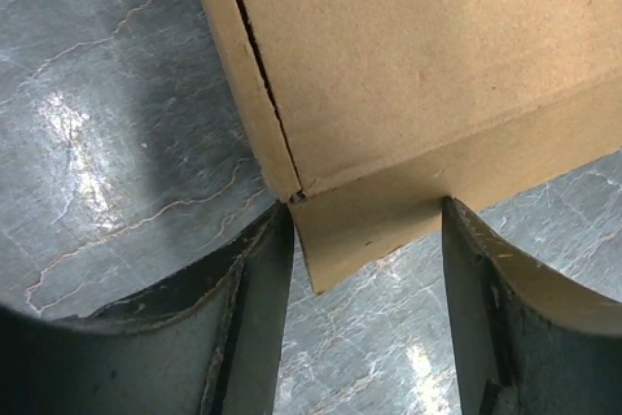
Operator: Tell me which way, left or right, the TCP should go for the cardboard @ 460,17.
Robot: The cardboard @ 460,17? right.
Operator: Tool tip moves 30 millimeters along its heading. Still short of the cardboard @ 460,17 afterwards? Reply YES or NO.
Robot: NO.
